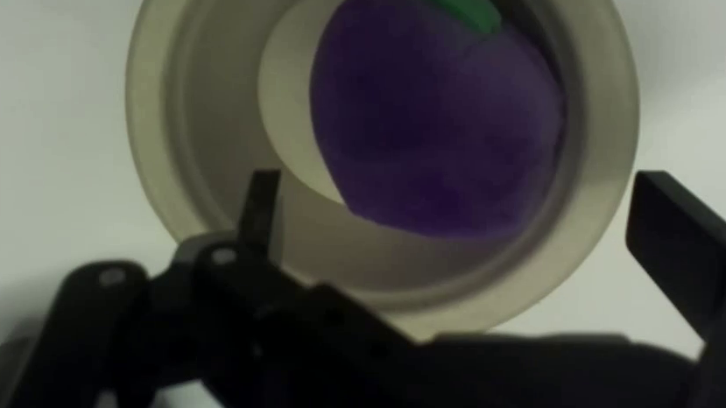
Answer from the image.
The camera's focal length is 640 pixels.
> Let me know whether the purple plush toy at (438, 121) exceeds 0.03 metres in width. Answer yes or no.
yes
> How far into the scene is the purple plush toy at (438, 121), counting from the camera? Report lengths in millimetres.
Depth: 170 millimetres.
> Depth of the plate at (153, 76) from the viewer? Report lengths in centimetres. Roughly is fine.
Maybe 22 centimetres.
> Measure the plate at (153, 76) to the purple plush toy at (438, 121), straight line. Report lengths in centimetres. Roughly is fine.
Around 10 centimetres, point to point.
